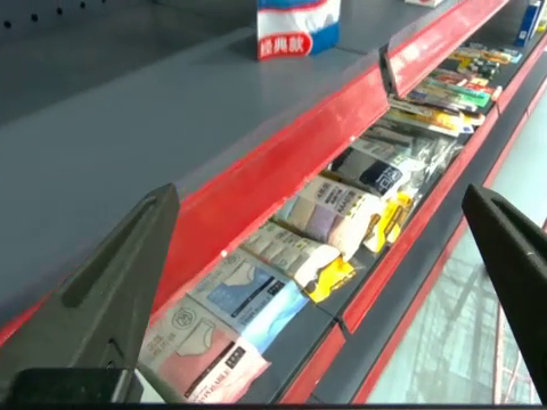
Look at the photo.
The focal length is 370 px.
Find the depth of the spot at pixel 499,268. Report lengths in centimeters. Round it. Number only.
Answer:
10
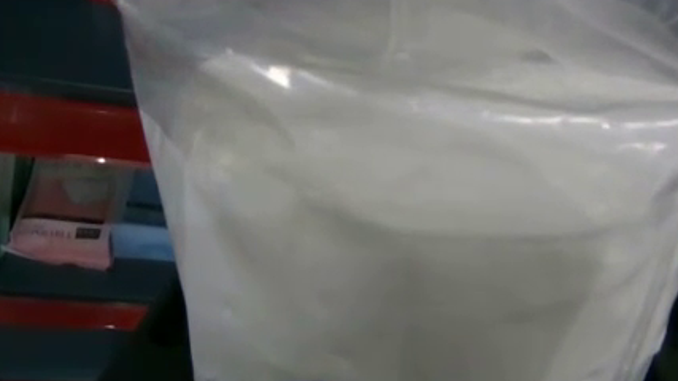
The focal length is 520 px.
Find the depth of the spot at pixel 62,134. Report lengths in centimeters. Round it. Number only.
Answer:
32
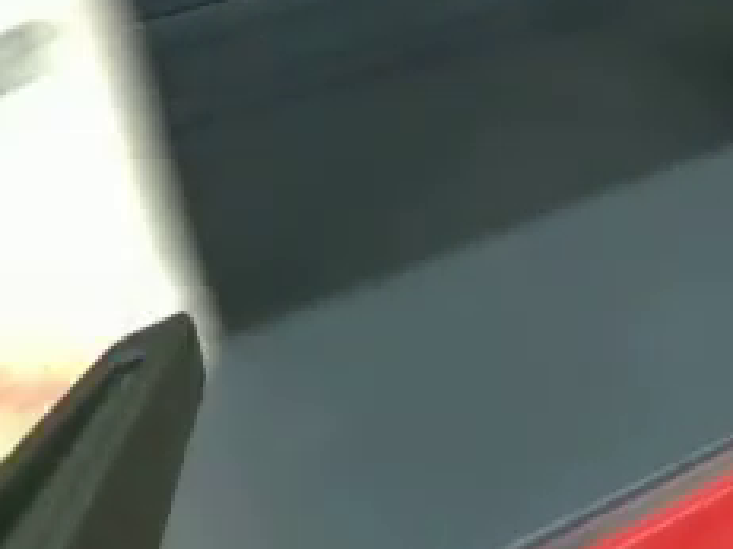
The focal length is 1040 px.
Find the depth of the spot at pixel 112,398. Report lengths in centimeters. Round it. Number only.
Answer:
12
